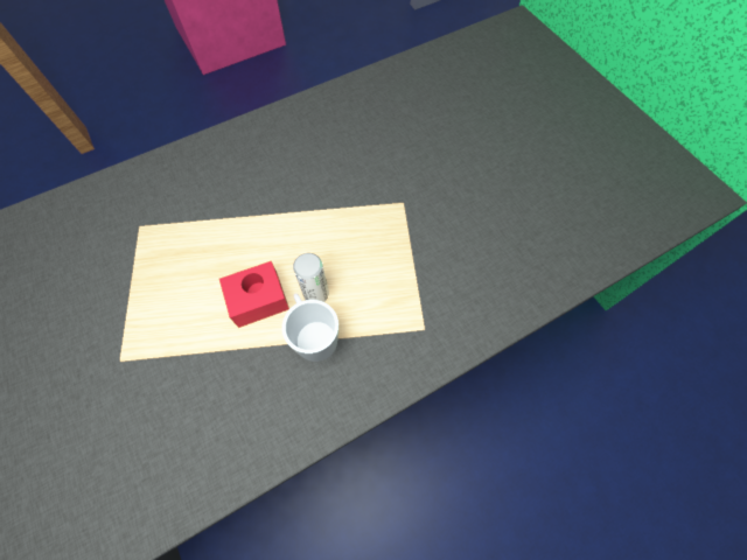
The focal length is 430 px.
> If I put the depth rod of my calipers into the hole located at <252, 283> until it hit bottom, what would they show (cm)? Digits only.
4.6
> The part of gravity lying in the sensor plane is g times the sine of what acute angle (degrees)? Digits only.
25
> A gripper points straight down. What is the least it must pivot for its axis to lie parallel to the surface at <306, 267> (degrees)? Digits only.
90
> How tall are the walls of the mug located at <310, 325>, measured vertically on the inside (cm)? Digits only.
8.6
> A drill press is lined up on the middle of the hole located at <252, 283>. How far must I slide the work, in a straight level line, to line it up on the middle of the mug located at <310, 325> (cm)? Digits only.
15.6
